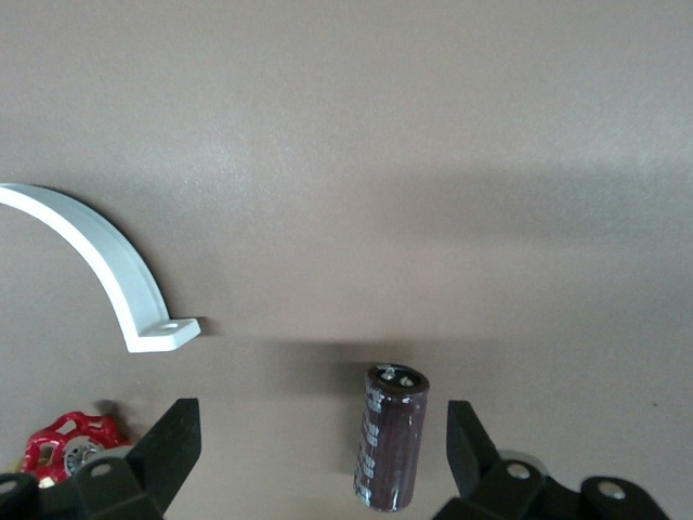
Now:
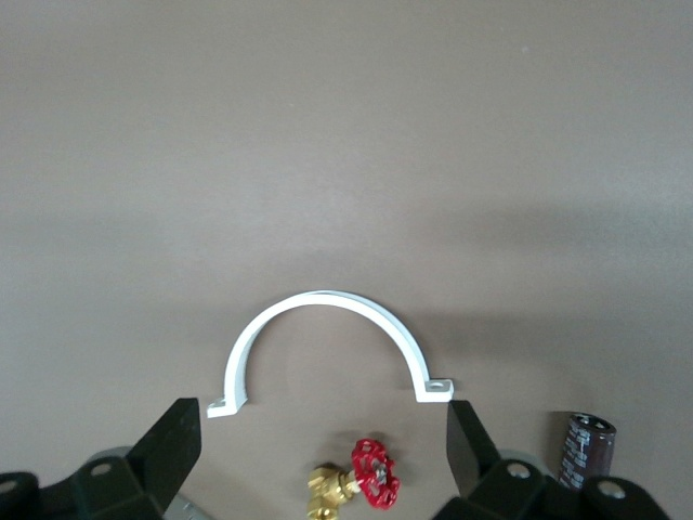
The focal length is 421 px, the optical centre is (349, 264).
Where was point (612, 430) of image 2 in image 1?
[422, 388]
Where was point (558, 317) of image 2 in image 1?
[351, 218]
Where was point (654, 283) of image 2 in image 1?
[491, 157]
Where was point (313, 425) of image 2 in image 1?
[21, 393]
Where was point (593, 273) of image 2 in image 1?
[400, 144]
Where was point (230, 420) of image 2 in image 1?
out of view
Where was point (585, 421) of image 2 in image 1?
[387, 377]
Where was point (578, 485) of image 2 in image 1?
[370, 472]
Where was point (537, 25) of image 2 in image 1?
out of view
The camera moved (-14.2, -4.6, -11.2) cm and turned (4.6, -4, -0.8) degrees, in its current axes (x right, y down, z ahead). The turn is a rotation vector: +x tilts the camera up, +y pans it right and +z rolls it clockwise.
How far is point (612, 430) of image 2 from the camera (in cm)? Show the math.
In image 1: (422, 388)
Lens distortion: small
With the camera's turn undone = (422, 388) rotated by (-4.6, 4, 0.8) degrees = (453, 429)
Parallax in x = 453 - 612 = -159 px
Pixels from centre = 453 - 349 = 104 px
Depth = (focal length * move right - pixels from centre * move ahead) / parallax = (421 * (-14.2) - 104 * (-11.2)) / (-159) = (-5978.2 - (-1164.8)) / (-159) = -4813.4 / (-159) = 30.3 cm
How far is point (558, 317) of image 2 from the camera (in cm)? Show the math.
In image 1: (351, 218)
Lens distortion: small
With the camera's turn undone = (351, 218) rotated by (-4.6, 4, 0.8) degrees = (381, 252)
Parallax in x = 381 - 558 = -177 px
Pixels from centre = 381 - 349 = 32 px
Depth = (focal length * move right - pixels from centre * move ahead) / parallax = (421 * (-14.2) - 32 * (-11.2)) / (-177) = (-5978.2 - (-358.4)) / (-177) = -5619.8 / (-177) = 31.8 cm
